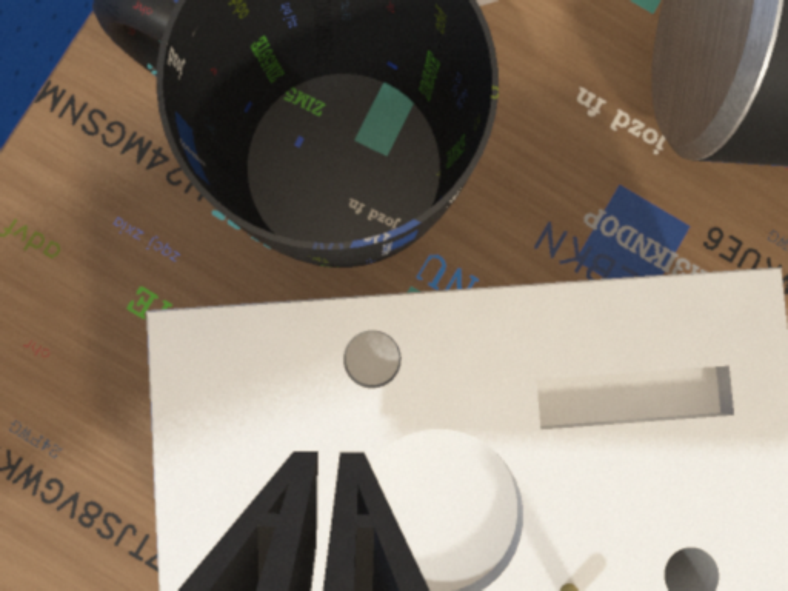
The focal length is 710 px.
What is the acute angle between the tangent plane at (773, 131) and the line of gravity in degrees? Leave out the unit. 24
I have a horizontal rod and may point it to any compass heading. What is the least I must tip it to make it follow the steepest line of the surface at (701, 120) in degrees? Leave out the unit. 90
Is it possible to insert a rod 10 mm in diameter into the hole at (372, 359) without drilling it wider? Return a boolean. True
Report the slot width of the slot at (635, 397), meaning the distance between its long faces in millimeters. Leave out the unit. 13
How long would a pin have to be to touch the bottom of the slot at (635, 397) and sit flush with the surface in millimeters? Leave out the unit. 7
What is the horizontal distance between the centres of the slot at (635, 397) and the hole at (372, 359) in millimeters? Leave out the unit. 67
